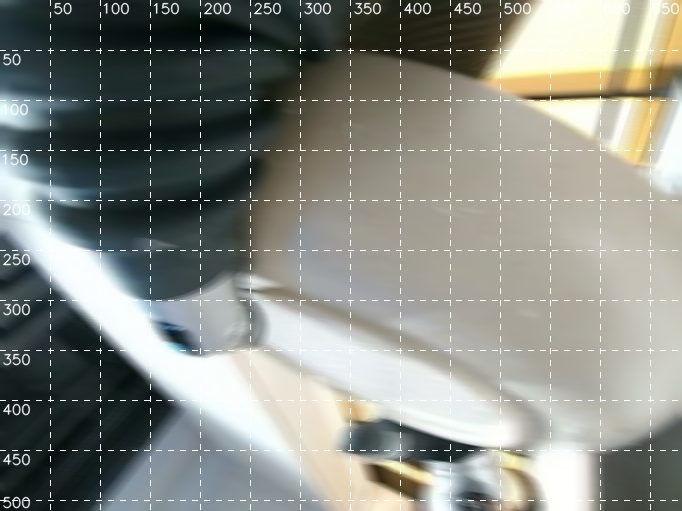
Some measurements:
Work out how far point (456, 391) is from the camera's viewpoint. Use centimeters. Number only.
16.4
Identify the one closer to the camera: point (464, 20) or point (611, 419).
point (464, 20)
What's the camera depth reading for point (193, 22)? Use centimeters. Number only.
5.2
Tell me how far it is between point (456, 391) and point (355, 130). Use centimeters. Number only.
12.9
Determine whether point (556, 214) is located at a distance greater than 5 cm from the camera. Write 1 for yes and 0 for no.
1
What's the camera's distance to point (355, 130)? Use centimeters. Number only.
10.6
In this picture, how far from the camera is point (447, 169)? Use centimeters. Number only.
9.9
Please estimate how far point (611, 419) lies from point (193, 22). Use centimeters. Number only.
17.0
